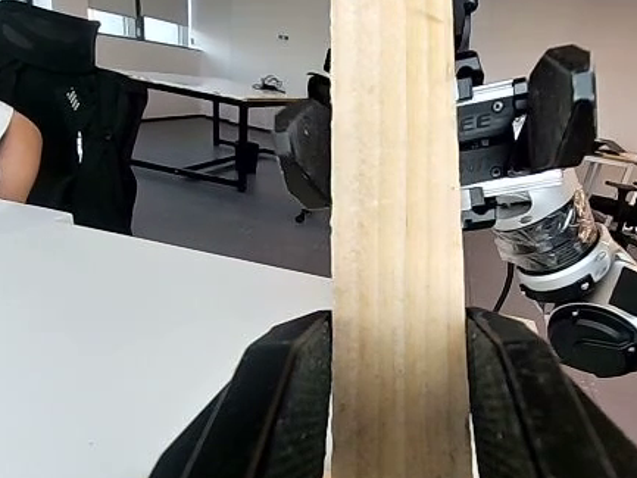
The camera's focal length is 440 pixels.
I need to know which of pixel <409, 412> and pixel <278, 309> is farther from the camera. Answer: It would be pixel <278, 309>.
Which one is closer up, pixel <34, 446> or pixel <375, 136>? Answer: Closer: pixel <375, 136>
How far is pixel <625, 293> from me, looking through this camera? (Unit: cm) Answer: 30 cm or so.
From this vantage point, how far off is pixel <437, 239>? (Unit: cm) Answer: Close to 9 cm.
What's the camera depth reading for pixel <508, 339>? (Unit: cm) Answer: 7 cm or so.
